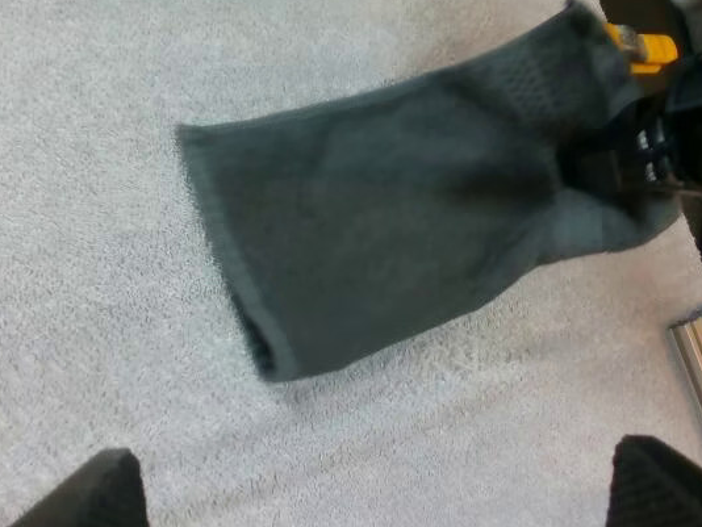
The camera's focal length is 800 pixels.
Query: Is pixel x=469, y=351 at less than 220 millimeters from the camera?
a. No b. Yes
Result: a.
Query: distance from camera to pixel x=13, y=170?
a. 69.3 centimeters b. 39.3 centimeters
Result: b.
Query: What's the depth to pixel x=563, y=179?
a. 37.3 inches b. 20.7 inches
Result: b.
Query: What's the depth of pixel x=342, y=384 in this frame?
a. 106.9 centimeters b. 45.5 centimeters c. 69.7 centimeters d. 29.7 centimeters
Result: b.
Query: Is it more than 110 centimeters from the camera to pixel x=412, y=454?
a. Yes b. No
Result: b.
